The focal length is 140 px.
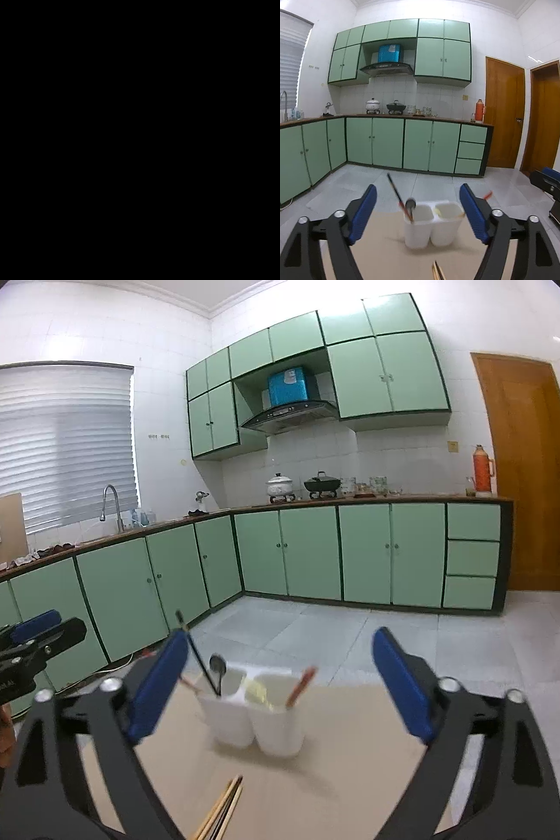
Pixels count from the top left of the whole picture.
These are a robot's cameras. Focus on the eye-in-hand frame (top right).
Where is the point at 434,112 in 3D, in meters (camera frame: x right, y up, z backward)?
(0.231, 0.461, -2.260)

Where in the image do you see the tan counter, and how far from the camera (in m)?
[384, 261], 0.240 m

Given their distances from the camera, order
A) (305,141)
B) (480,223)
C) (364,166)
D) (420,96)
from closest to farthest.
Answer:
(480,223) < (305,141) < (364,166) < (420,96)

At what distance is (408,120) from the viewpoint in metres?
1.791

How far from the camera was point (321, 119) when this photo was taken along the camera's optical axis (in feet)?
4.354

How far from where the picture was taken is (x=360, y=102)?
2.340 metres

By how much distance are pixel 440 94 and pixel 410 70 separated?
622 mm

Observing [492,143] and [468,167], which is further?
[492,143]

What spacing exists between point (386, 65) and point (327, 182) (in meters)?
1.760

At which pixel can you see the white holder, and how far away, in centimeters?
(431, 225), 27.7 centimeters

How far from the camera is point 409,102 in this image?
89.20 inches

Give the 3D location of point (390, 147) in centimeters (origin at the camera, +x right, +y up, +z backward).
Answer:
(-40.1, -10.8, -189.5)

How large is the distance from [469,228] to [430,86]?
215.8cm

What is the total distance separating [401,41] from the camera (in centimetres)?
172.4

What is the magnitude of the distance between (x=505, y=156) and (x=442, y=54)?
6.847 ft

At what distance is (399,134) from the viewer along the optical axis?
6.038 feet

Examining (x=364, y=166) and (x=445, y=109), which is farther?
(x=445, y=109)

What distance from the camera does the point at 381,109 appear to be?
7.643 feet

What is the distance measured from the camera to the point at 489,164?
7.693 ft
